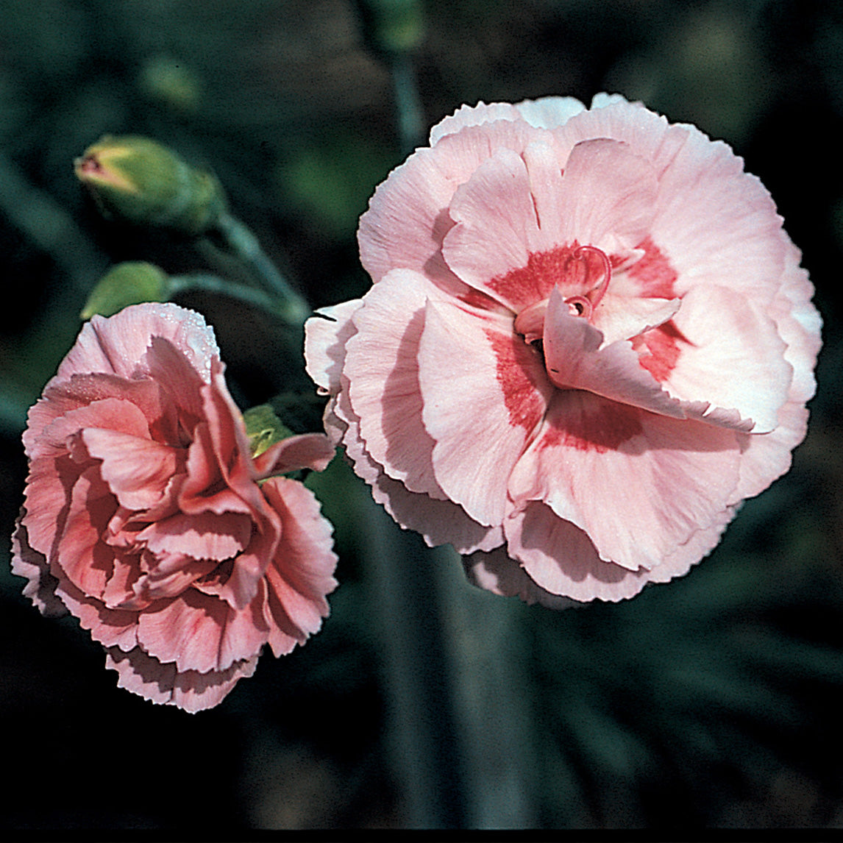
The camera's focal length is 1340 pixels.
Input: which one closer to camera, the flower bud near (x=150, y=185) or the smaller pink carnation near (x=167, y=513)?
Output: The smaller pink carnation, by the look of it.
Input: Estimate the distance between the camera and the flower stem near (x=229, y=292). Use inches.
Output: Depth: 6.6 inches.
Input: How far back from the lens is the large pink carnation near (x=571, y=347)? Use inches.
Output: Estimated at 4.7 inches.
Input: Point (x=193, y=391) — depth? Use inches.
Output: Depth: 4.7 inches.
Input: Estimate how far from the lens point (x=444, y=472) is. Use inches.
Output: Approximately 4.7 inches.
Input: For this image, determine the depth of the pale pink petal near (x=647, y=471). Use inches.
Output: It's roughly 5.1 inches from the lens.
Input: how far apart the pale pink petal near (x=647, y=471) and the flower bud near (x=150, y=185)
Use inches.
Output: My estimate is 2.6 inches.
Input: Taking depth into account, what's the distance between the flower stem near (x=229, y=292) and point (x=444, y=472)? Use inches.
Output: Around 2.3 inches, point to point.
